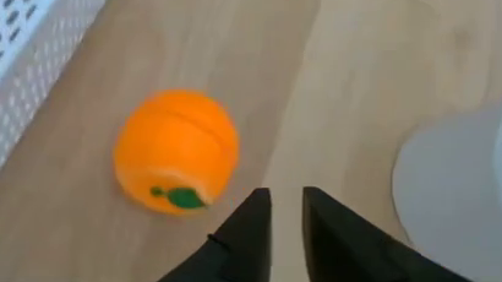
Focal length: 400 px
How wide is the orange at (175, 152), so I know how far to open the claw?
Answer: Close to 0.048m.
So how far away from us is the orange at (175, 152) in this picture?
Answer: Approximately 0.156m.
